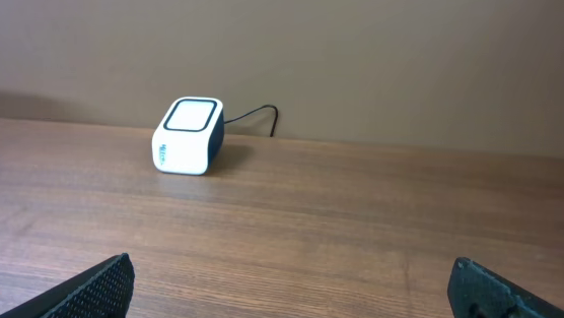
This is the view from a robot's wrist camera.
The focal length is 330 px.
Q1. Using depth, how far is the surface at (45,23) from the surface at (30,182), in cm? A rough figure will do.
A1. 32

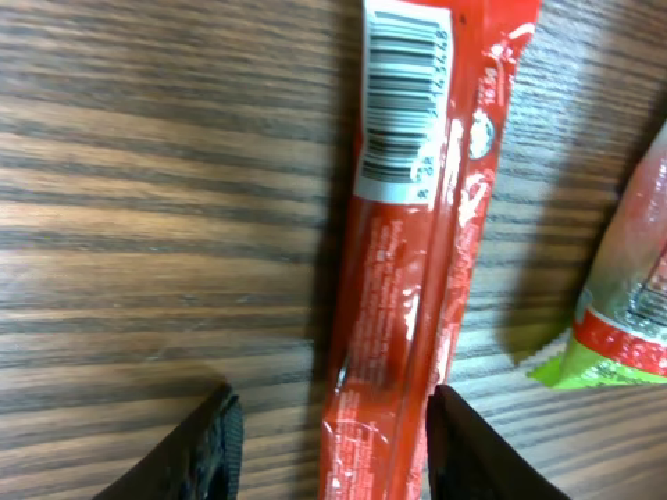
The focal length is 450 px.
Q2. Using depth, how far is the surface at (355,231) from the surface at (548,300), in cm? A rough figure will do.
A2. 7

